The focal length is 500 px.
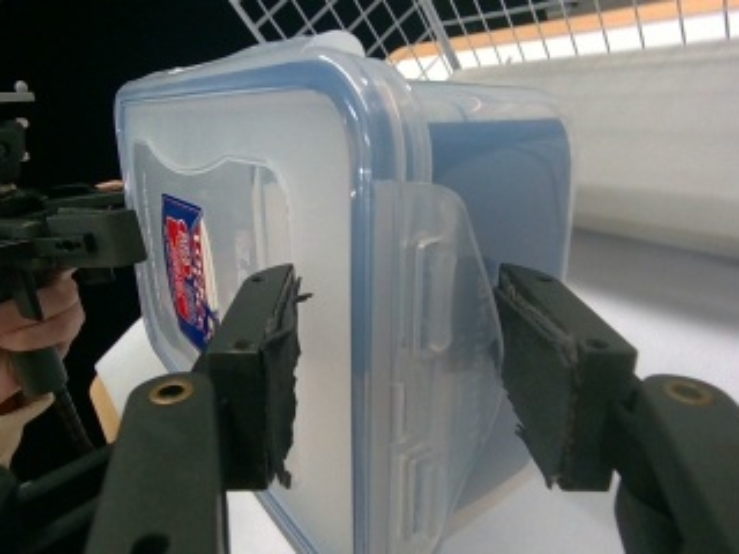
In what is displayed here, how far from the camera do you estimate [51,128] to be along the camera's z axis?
3.475 ft

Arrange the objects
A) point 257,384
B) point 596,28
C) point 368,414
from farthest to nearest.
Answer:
point 596,28, point 368,414, point 257,384

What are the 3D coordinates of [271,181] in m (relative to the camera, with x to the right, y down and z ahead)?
(-0.026, -0.025, 0.133)

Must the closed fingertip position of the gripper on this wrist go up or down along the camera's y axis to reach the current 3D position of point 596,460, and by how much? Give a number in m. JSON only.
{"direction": "down", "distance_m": 0.021}

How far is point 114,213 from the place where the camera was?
203 millimetres

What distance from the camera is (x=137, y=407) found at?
2.39 inches

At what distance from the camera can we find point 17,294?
219mm

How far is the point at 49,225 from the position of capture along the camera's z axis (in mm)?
210

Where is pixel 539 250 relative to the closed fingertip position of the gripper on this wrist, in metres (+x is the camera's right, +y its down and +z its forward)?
(0.035, -0.013, 0.010)

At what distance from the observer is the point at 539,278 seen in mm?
95

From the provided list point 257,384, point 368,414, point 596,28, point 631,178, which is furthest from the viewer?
point 596,28

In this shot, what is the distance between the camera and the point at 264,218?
0.145 m

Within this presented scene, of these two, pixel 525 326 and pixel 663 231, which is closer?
pixel 525 326

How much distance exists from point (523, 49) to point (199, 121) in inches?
14.83

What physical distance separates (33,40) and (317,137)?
121.1cm

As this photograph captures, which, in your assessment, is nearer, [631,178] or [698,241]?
[698,241]

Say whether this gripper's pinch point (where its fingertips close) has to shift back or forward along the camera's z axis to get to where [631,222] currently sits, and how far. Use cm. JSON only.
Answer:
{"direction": "forward", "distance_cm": 15.8}

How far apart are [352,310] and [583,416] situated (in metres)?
0.041

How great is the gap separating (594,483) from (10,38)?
1.282 m

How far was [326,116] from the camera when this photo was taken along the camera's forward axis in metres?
0.093

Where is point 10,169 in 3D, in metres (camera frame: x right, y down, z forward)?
(-0.189, -0.057, 0.257)

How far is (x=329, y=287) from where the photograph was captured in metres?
0.103

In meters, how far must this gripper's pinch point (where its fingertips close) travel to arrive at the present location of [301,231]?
0.028

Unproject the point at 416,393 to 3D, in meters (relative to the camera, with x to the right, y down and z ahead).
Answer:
(0.009, 0.022, 0.095)

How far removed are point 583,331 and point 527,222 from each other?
0.143 ft

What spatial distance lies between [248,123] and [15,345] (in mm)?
199
